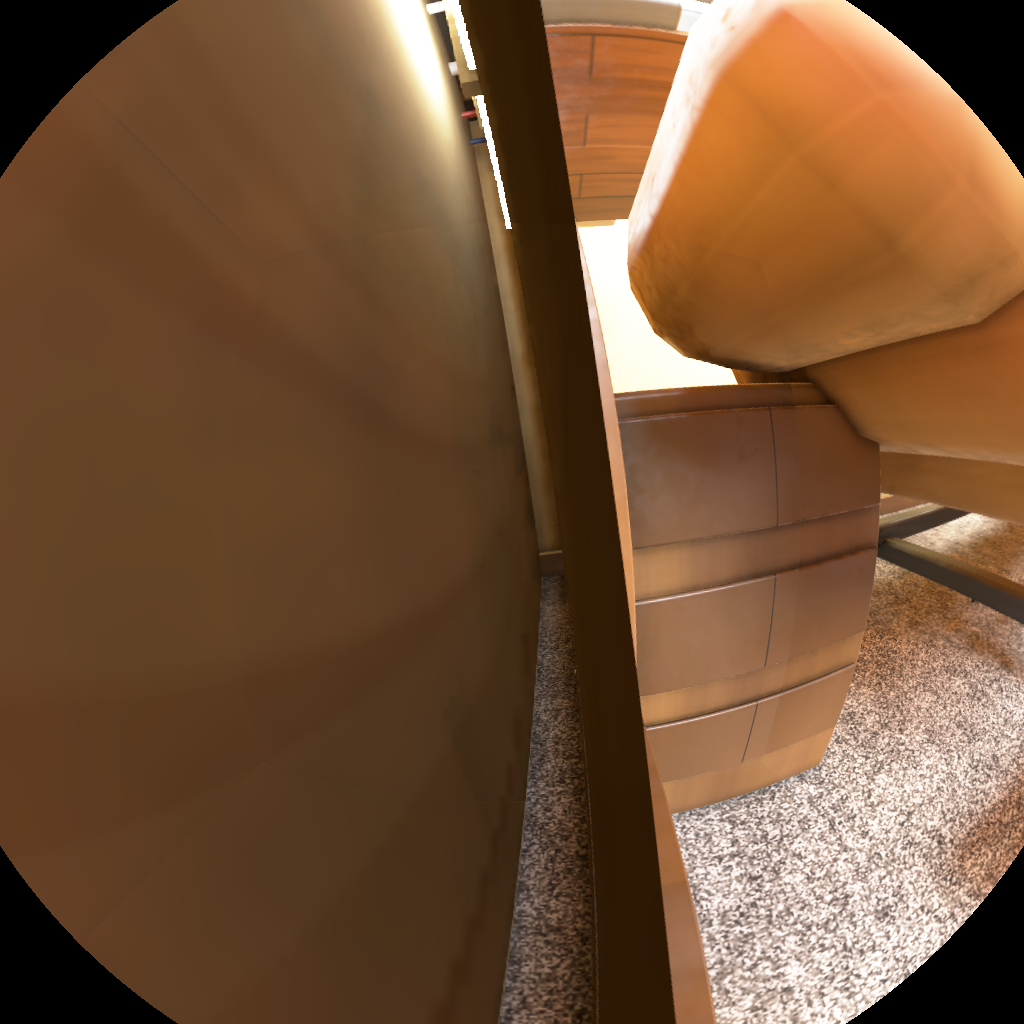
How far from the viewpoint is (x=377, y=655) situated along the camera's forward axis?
8.02 inches

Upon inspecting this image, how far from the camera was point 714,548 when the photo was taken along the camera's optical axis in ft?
1.242

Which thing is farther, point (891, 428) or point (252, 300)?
point (891, 428)

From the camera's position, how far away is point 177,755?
6.0 centimetres

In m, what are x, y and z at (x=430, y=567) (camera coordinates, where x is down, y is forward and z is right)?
(0.050, 0.322, -0.073)

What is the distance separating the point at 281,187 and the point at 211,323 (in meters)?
0.110

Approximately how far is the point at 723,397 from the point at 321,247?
401mm

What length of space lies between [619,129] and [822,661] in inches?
51.78

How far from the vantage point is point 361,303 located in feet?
0.747

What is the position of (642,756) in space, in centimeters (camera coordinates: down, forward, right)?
(1.3, 1.6, 0.7)

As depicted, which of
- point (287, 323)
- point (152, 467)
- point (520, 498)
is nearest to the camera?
point (152, 467)

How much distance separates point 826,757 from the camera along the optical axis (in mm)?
431

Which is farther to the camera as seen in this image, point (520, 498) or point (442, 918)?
point (520, 498)

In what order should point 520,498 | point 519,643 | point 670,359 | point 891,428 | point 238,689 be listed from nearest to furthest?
1. point 238,689
2. point 891,428
3. point 519,643
4. point 520,498
5. point 670,359

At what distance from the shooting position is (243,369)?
118mm

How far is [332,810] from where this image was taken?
12.0 cm

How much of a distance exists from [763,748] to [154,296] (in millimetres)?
775

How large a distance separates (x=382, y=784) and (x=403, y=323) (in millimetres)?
375

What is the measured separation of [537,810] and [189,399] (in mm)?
777

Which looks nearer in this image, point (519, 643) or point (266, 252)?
point (266, 252)

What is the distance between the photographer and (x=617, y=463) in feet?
0.991

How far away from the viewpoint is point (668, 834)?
14.2cm

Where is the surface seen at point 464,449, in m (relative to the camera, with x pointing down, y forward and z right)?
(-0.089, 0.519, -0.068)
